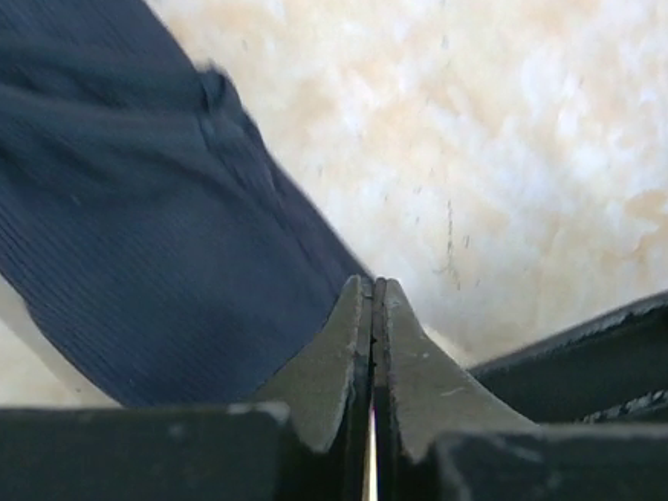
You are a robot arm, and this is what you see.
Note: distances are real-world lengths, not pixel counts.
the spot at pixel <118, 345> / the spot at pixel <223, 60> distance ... 9 cm.
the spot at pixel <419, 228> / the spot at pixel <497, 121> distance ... 6 cm.
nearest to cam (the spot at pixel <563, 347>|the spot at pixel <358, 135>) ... The spot at pixel <563, 347>.
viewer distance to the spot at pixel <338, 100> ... 23 cm.
